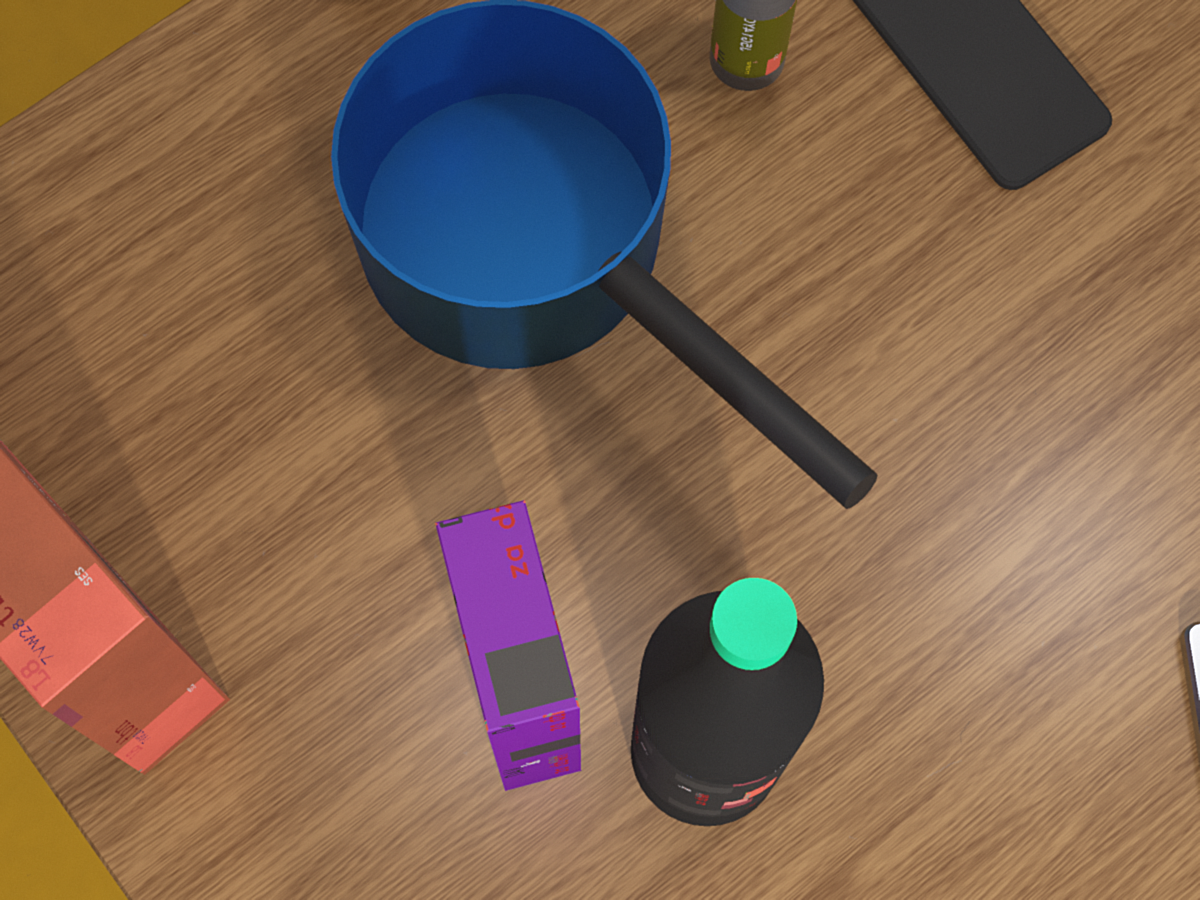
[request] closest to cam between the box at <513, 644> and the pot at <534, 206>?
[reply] the box
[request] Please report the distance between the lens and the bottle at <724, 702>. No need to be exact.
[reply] 75 cm
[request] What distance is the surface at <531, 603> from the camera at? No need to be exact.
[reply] 82 cm
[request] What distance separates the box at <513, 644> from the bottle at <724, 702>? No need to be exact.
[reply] 10 cm
